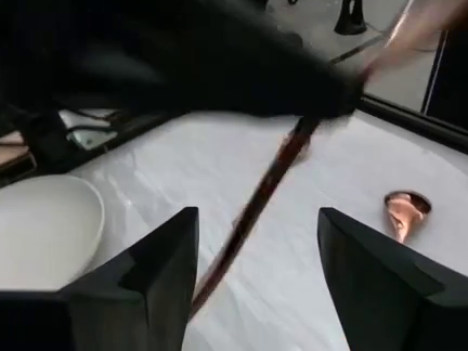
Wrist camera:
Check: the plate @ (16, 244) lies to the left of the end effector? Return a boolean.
True
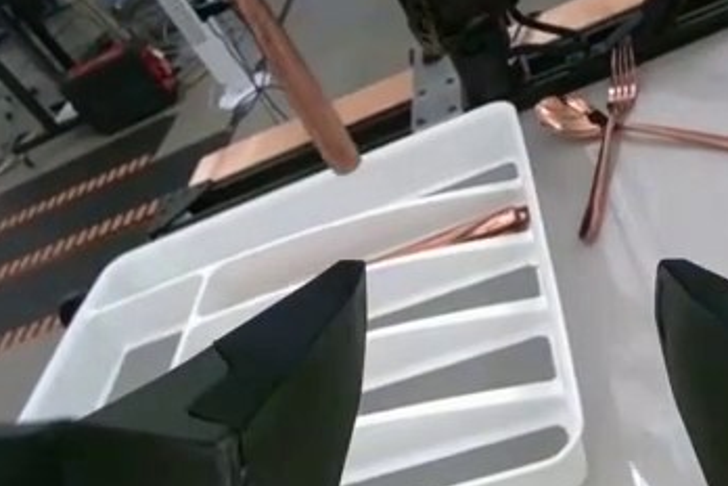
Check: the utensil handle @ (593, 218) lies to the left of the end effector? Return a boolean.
False
